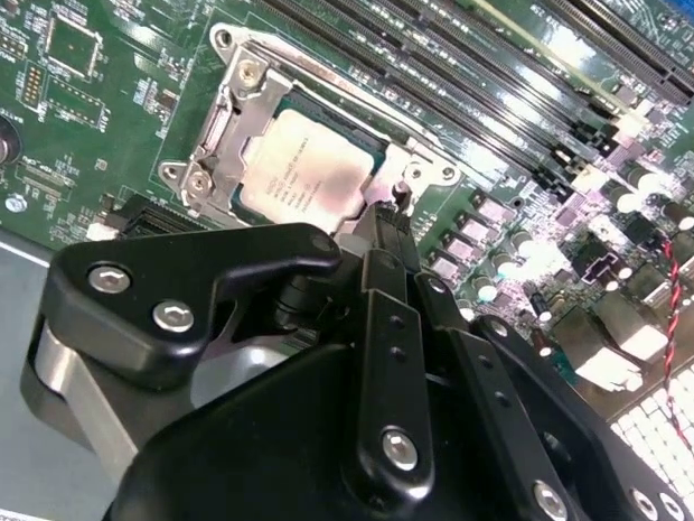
**what depth is the board at (128, 103) at
Round it.**
approx. 16cm

**Which sits closer to the camera, pixel (290, 284) or pixel (421, 102), in this frame?**
pixel (290, 284)

**What's the depth of pixel (293, 305) in this frame? Round it.**
approx. 11cm

**is pixel (268, 405) closer than 10cm to the camera**
yes

**Need the farther of pixel (547, 375) and pixel (109, 195) from the camera.**
pixel (109, 195)

